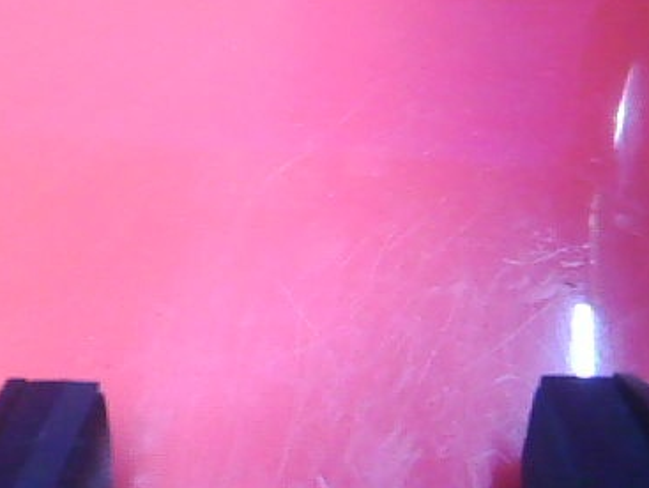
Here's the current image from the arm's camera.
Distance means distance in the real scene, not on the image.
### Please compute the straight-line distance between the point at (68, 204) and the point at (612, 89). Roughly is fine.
About 4 inches

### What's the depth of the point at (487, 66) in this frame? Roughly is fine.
About 7 inches

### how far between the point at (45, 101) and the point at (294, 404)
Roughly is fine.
About 3 inches

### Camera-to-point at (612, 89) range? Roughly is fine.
About 7 inches

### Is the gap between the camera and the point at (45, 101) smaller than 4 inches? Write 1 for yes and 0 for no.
0

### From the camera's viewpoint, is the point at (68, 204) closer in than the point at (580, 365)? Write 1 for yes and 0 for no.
0

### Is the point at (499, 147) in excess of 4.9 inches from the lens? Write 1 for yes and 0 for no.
1

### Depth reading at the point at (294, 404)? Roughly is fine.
About 6 inches

